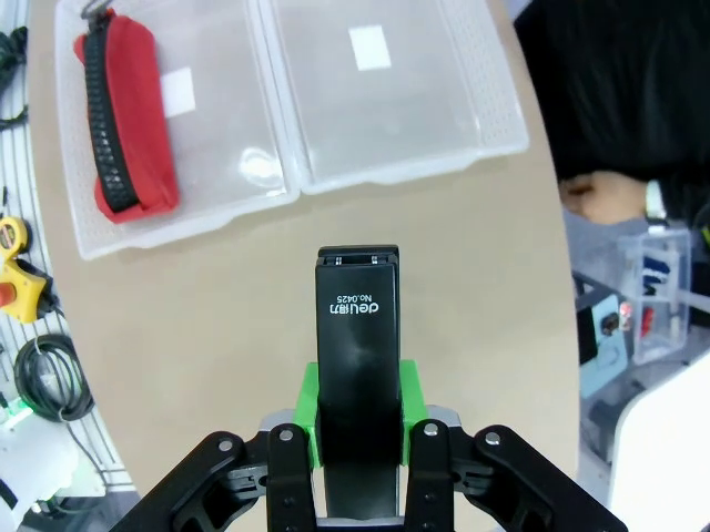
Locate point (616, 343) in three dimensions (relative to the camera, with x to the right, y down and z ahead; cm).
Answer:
(75.3, 19.8, 98.5)

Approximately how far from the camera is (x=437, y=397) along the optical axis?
1.443 ft

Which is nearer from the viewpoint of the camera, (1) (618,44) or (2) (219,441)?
(2) (219,441)

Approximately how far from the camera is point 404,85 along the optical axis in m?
0.389

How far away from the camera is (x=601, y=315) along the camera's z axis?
0.971 m

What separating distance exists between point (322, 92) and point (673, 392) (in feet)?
2.257

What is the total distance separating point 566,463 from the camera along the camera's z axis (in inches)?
18.75

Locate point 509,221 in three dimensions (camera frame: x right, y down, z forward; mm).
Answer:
(170, -59, 421)

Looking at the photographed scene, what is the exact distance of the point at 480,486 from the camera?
3.75 inches

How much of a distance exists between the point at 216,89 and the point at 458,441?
15.70 inches

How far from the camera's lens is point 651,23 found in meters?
0.278

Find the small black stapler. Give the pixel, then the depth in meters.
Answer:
[357,367], 0.125 meters

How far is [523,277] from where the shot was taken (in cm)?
43.0

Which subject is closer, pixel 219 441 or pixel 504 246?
pixel 219 441

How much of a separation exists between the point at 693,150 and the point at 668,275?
4.648ft

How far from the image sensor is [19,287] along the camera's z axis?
445 millimetres

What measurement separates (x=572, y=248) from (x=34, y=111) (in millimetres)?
1659
